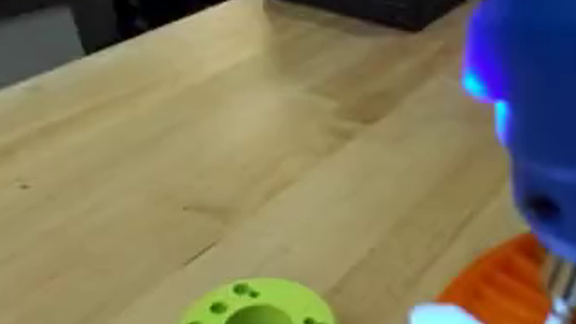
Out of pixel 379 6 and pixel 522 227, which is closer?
pixel 522 227

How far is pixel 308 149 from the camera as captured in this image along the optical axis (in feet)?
1.87

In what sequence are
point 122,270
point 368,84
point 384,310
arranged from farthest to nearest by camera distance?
point 368,84
point 122,270
point 384,310

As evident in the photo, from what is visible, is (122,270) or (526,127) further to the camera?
(122,270)

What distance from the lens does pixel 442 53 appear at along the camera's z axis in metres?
0.74

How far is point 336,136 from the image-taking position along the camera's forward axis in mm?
586

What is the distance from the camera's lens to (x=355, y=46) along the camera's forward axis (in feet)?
2.48

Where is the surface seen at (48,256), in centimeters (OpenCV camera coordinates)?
(-15.7, 6.4, 45.9)

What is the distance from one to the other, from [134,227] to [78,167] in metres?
0.10

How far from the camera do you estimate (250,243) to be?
46.1 centimetres

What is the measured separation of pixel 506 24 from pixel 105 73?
0.63m

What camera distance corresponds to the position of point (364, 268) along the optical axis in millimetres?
433

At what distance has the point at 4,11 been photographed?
157.5 cm

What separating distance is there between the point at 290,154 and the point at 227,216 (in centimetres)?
9.7

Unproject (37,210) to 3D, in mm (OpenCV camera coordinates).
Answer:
(-178, 37, 504)

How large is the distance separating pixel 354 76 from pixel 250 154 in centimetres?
17.9

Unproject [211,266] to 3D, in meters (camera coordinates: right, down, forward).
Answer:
(-0.050, 0.070, 0.442)

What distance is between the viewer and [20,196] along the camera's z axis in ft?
1.71

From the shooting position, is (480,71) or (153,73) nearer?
(480,71)

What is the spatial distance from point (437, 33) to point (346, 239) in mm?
411

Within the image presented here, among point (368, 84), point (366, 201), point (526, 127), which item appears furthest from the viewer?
point (368, 84)

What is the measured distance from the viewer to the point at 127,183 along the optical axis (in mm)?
531
